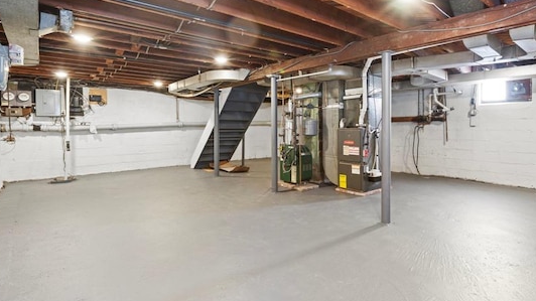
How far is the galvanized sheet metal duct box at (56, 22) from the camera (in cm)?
257.0
